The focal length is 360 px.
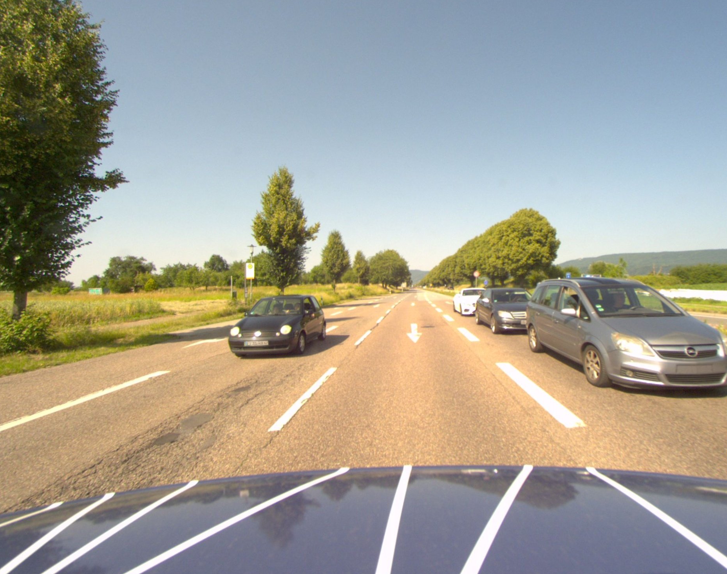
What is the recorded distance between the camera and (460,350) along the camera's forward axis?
8.79m

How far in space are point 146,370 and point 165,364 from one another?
67 cm

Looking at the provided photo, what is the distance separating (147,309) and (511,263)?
5674 cm

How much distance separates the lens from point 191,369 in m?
8.45

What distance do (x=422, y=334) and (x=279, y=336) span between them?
5.46 metres

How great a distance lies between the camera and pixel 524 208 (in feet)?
225

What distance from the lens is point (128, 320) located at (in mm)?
21176

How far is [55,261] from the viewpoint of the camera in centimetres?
1170

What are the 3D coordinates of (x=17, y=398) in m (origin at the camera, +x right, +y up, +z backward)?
(-5.70, -1.87, -6.81)

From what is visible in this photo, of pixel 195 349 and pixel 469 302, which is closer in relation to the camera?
pixel 195 349

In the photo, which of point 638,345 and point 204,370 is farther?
point 204,370

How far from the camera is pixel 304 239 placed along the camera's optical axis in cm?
2995

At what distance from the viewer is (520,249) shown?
6161 cm

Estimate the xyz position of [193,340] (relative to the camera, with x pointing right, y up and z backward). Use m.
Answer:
(-5.86, -1.92, -13.63)

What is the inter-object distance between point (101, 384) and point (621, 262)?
80.1 m

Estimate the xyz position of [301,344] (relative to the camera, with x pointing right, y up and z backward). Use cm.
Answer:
(-138, -137, -874)

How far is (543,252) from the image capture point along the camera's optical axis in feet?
203

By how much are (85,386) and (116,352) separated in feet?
15.7

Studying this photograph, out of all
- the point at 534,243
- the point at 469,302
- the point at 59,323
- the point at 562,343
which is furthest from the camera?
the point at 534,243

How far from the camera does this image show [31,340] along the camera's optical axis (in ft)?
34.5

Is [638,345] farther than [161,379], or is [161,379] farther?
[161,379]

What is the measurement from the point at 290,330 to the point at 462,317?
36.4ft

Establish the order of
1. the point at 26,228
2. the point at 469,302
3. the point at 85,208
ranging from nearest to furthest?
the point at 26,228, the point at 85,208, the point at 469,302
